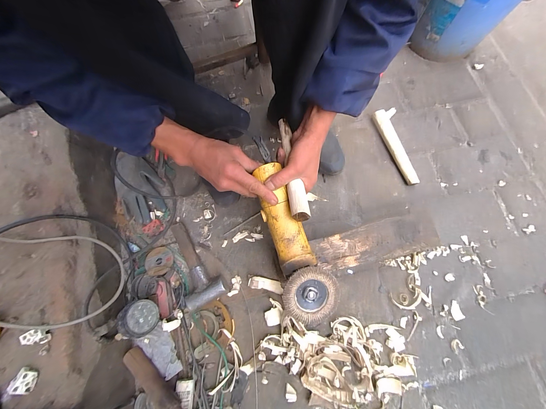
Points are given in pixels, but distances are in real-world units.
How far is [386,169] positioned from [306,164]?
0.337 m

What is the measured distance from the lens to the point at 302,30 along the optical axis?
28.9 centimetres

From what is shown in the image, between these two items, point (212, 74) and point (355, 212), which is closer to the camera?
point (355, 212)

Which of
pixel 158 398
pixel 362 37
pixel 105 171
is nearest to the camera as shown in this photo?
pixel 362 37

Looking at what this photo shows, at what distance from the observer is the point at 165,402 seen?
0.418 meters

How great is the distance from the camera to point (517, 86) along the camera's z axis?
0.699m

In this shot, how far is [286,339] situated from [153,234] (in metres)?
0.392

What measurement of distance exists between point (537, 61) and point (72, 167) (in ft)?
5.363

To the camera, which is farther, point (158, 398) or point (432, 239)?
point (432, 239)

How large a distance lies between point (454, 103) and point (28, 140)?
105.2cm

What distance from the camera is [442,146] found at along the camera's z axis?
2.065ft

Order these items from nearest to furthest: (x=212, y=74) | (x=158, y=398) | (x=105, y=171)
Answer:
1. (x=158, y=398)
2. (x=105, y=171)
3. (x=212, y=74)

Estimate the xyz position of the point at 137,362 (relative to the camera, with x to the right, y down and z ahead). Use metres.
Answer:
(-0.275, 0.320, 0.464)

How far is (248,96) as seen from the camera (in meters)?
0.665

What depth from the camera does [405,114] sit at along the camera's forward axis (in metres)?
0.654

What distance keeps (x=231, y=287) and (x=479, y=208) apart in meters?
0.642

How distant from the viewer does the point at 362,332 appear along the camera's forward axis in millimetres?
498

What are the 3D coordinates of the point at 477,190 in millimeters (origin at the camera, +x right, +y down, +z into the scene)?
(526, -37, 589)

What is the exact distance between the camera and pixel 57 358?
0.378 meters

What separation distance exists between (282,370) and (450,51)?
971 mm

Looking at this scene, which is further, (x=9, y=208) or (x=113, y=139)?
(x=9, y=208)

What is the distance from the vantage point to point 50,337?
0.383 m

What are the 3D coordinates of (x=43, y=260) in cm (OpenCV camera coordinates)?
(-42.1, 10.3, 42.1)
